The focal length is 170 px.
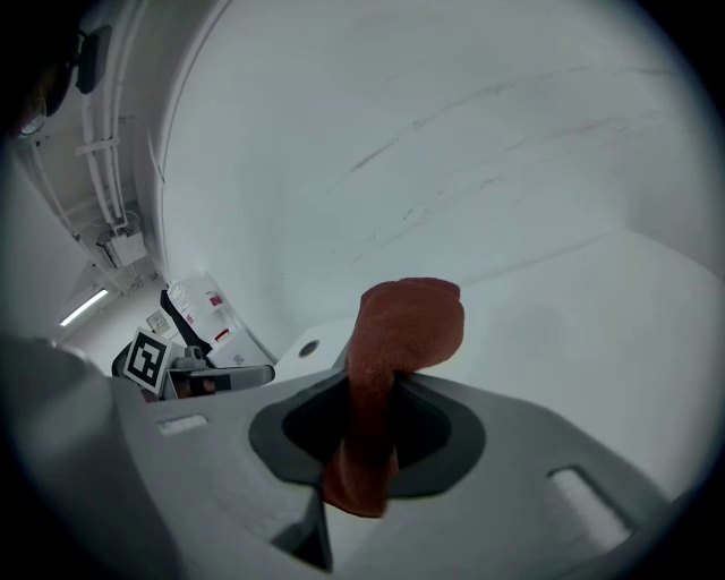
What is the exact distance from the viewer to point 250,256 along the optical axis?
601mm

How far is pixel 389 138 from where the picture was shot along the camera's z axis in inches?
10.20

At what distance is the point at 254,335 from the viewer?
101.2 centimetres

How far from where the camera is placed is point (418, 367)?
0.320ft

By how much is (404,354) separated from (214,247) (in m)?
1.052

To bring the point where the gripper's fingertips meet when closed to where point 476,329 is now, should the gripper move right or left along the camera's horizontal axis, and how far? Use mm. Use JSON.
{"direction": "right", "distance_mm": 180}

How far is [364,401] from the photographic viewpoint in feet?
0.298

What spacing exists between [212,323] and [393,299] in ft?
4.268

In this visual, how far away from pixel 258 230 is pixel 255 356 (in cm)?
92.4

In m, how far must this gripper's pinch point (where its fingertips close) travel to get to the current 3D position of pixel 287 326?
0.715

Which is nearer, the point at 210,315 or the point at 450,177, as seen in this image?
the point at 450,177

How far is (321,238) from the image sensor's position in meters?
0.428

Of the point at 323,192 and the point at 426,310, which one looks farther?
the point at 323,192

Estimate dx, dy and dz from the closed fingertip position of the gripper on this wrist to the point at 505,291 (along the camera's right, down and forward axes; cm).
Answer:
(25.8, -4.6, 14.4)

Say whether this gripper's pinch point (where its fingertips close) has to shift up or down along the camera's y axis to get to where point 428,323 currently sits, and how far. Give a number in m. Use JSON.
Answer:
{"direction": "up", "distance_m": 0.030}

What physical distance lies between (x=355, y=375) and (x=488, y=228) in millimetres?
334

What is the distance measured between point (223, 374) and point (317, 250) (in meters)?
0.358

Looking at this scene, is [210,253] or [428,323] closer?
[428,323]

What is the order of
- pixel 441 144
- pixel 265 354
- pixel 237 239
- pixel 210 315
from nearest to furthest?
pixel 441 144 → pixel 237 239 → pixel 210 315 → pixel 265 354

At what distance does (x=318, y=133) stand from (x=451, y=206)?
1.062 feet

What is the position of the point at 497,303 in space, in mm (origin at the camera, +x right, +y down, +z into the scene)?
(224, 26, 242)

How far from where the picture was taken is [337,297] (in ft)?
1.643

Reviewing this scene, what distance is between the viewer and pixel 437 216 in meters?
0.297

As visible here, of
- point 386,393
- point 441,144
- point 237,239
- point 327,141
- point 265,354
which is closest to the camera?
point 386,393

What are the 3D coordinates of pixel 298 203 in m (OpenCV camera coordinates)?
(-0.169, -0.219, 0.403)

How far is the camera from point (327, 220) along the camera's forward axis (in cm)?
39.5

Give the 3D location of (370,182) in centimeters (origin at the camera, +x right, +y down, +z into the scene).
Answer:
(1.5, -21.2, 31.5)
